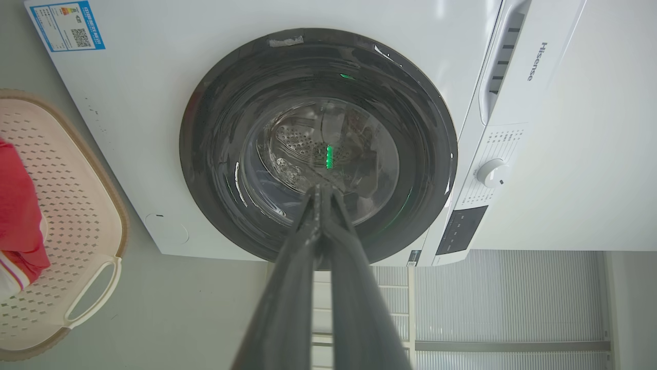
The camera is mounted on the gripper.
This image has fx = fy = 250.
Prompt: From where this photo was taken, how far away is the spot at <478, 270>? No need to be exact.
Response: 1.55 meters

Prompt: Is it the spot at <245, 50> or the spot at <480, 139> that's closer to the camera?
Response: the spot at <245, 50>

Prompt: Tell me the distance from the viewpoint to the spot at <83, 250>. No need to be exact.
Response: 0.42 meters

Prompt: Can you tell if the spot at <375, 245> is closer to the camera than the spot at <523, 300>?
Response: yep

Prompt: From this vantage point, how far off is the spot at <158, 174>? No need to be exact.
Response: 0.53 meters

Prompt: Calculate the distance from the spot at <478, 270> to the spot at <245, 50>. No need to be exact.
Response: 1.78 meters

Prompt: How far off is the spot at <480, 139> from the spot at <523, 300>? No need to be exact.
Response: 1.68 meters

